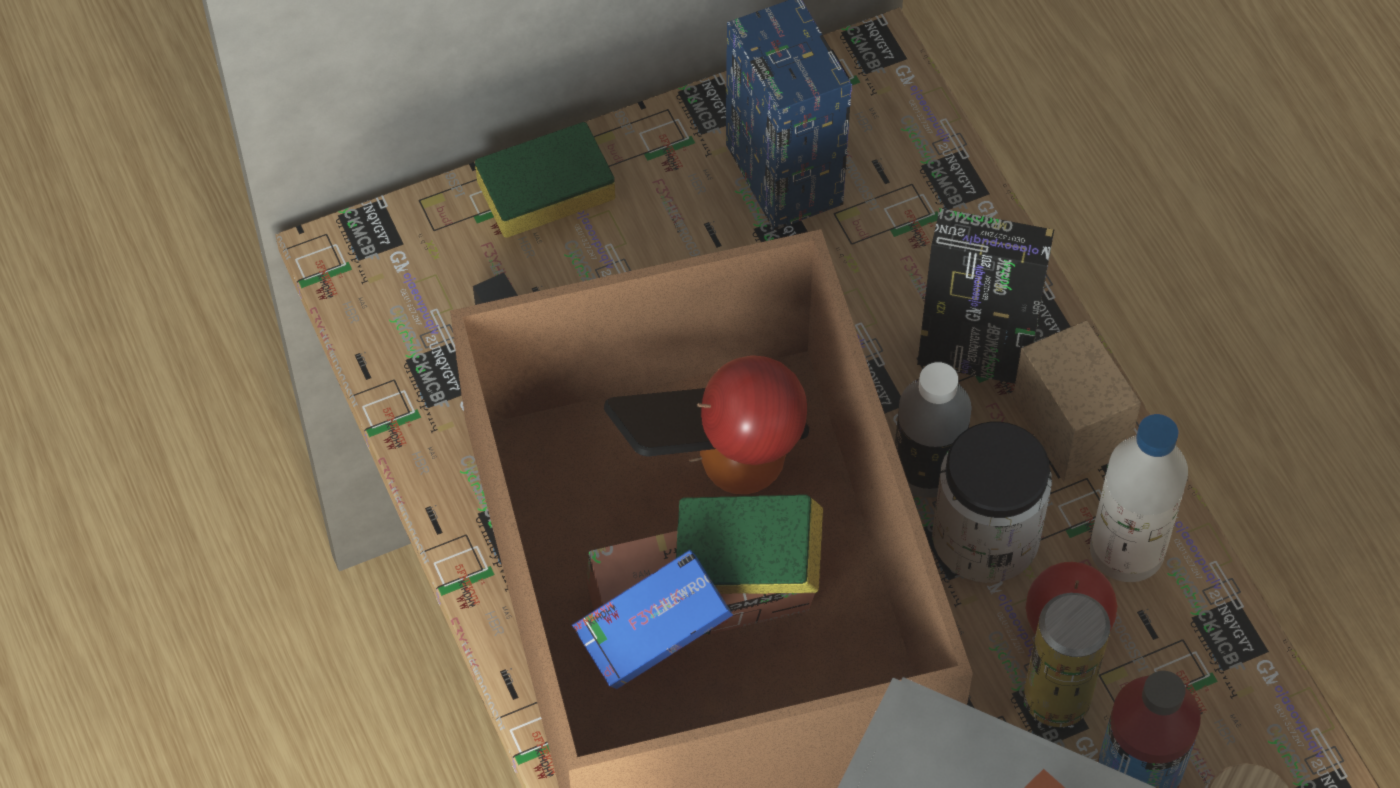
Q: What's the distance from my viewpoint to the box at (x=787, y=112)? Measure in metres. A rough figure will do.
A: 2.4
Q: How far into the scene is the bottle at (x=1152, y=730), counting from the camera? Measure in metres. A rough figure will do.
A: 2.2
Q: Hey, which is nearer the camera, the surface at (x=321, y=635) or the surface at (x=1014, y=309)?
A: surface at (x=1014, y=309)
